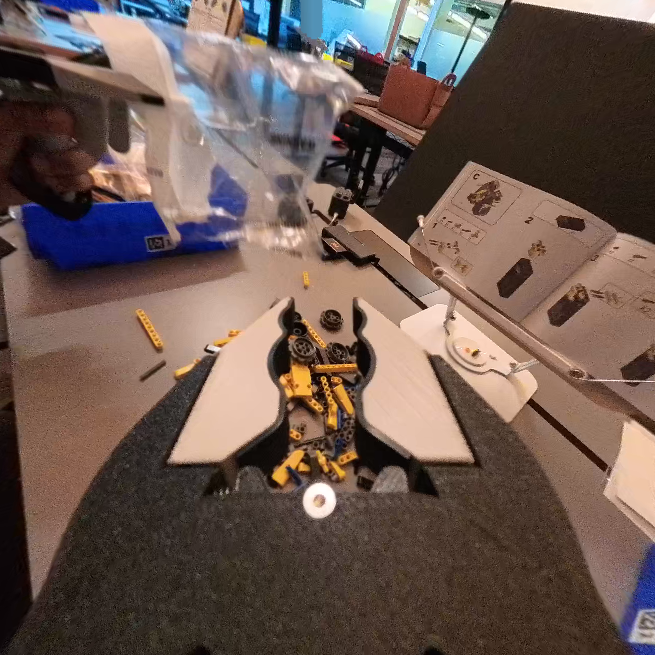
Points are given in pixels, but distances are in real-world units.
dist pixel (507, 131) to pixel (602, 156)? approximately 103 mm
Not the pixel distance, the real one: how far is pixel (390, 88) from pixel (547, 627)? approximately 2626 mm
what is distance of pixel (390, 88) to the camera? approximately 1957 mm
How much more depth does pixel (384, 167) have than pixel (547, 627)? approximately 3907 mm
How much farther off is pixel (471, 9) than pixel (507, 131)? approximately 3863 mm
